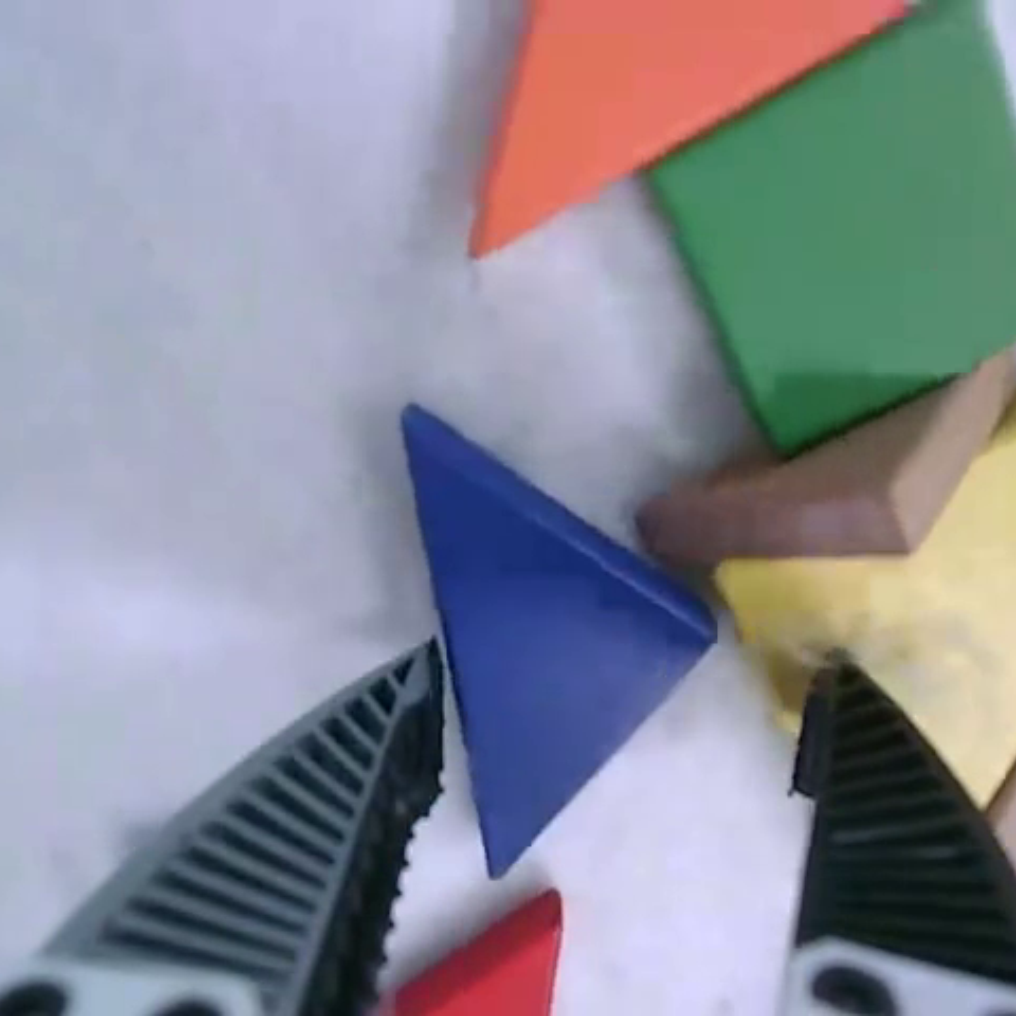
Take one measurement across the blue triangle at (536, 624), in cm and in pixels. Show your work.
Actual size ≈ 3.0 cm
Endpoints: (445, 643), (692, 594)
Size in the image = √((692 − 445)² + (643 − 594)²) = 252 px
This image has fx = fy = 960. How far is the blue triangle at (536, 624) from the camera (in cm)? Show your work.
Depth = focal length × actual size / size in the image = 960 × 3.0 / 252 = 11.4 cm
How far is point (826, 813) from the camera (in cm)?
9.7
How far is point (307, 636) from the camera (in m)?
0.122
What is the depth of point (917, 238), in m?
0.094
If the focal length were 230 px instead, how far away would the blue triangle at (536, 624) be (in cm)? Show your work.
Depth = focal length × actual size / size in the image = 230 × 3.0 / 252 = 2.7 cm
